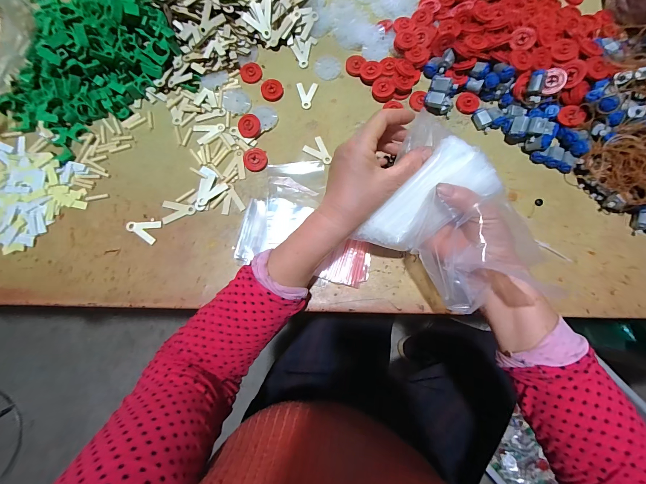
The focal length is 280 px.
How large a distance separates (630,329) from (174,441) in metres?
0.93

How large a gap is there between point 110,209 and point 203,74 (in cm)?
23.2

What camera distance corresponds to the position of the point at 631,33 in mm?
438

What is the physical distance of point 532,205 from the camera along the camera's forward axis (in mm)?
390

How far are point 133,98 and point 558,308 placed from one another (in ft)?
2.13

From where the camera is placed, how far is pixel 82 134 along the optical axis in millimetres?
397

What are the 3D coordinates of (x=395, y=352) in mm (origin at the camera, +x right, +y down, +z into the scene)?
(258, 393, 1002)

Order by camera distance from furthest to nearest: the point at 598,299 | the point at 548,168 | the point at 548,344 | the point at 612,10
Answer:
1. the point at 612,10
2. the point at 548,168
3. the point at 598,299
4. the point at 548,344

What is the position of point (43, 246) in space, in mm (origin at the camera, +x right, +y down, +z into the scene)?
(-368, 5, 371)

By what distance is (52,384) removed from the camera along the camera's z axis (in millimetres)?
1082

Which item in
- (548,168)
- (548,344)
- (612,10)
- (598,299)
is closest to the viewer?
(548,344)

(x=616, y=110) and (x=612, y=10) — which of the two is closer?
(x=616, y=110)

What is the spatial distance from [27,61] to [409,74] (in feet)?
1.75

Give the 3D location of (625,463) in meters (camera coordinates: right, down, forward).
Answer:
(0.241, 0.176, 0.223)

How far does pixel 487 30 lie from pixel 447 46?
0.06 m

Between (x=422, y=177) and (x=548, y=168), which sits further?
(x=548, y=168)

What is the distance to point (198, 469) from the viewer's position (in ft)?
0.72

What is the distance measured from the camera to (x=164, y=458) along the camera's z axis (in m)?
0.20

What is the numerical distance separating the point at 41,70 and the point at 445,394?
0.81m

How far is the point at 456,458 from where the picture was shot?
45.1cm

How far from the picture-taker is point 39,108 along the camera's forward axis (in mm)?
385

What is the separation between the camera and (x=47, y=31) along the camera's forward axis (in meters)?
0.37
